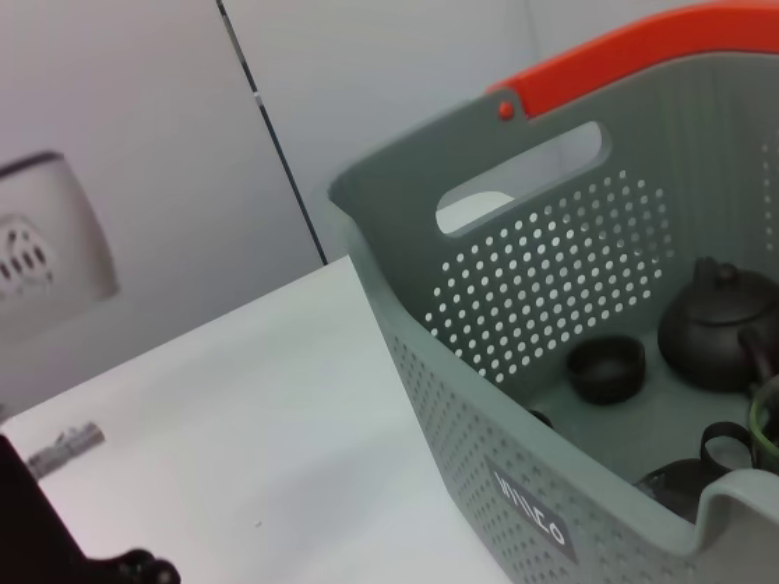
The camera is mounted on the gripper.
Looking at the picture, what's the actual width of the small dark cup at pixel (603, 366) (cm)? about 4.6 centimetres
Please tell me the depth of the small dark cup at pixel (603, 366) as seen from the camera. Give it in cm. about 50.9 centimetres
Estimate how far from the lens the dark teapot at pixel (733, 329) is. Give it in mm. about 466 millimetres
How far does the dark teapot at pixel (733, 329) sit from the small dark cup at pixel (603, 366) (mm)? about 80 millimetres
